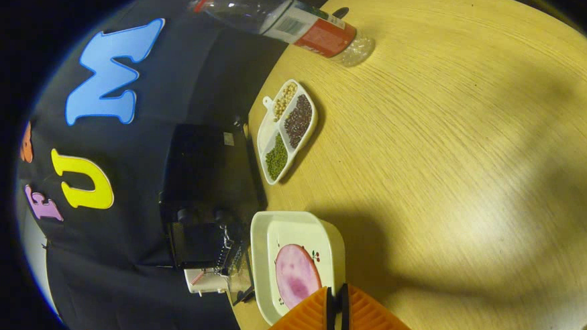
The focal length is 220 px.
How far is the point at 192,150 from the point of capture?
38.8 cm

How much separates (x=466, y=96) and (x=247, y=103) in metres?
0.52

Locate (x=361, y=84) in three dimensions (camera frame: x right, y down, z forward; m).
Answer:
(0.069, -0.104, 0.214)

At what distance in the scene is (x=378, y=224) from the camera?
166 mm

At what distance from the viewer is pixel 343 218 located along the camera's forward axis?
0.671 ft

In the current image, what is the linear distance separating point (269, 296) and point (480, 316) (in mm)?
228

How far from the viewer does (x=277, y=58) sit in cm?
47.2

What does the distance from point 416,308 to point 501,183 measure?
0.413 feet

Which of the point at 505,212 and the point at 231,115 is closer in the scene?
the point at 505,212

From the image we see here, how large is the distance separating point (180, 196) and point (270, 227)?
0.549ft

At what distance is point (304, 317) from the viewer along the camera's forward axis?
84mm

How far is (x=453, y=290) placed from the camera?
0.300 ft

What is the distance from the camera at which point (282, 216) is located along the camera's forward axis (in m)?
0.19

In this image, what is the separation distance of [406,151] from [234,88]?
476 millimetres

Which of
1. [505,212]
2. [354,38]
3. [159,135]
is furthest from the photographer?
[159,135]

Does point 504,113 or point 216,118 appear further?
point 216,118

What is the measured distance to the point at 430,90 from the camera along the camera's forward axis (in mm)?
140

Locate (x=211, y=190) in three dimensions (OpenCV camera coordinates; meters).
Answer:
(-0.137, 0.042, 0.338)

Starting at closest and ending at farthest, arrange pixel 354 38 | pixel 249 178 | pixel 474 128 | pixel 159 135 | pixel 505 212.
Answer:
1. pixel 505 212
2. pixel 474 128
3. pixel 354 38
4. pixel 249 178
5. pixel 159 135

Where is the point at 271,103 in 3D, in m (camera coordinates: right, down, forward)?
(-0.044, -0.128, 0.380)

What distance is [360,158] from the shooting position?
0.20 m

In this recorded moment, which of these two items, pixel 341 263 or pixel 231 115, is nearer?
pixel 341 263

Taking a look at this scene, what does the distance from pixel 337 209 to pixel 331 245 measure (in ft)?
0.30
